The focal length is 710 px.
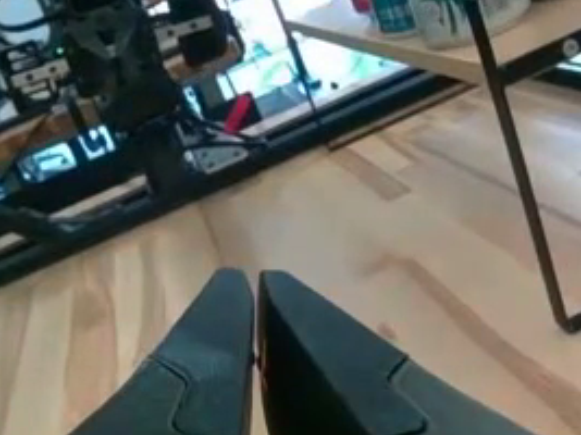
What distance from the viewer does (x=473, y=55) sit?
13.79 inches

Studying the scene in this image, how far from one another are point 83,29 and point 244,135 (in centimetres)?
30.9

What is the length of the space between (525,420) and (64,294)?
1.466ft

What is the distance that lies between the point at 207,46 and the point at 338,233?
0.190m

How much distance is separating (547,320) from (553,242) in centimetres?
7.8

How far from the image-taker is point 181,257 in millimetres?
636

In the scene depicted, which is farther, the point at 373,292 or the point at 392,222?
the point at 392,222

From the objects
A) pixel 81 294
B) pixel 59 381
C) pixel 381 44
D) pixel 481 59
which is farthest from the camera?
pixel 81 294

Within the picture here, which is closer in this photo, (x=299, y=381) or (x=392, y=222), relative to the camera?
(x=299, y=381)

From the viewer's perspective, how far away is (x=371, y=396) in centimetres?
7.0

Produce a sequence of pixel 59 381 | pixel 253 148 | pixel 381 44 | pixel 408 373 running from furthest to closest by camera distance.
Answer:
pixel 253 148
pixel 59 381
pixel 381 44
pixel 408 373

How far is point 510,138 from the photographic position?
1.106ft

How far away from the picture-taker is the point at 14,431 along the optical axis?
0.468 meters

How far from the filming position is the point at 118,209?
759 mm

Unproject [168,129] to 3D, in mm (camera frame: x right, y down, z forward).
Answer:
(-129, -93, 737)

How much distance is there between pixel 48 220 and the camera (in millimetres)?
734

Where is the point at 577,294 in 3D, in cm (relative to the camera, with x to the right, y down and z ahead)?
(15.2, 4.1, 40.6)

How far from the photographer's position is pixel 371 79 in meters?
0.856

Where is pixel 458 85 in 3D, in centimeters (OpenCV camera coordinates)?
(17.9, -14.4, 79.7)

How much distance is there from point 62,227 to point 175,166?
13.8cm

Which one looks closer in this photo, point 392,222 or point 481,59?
point 481,59

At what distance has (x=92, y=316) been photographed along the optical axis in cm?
59.0

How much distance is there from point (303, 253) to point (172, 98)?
0.249 m
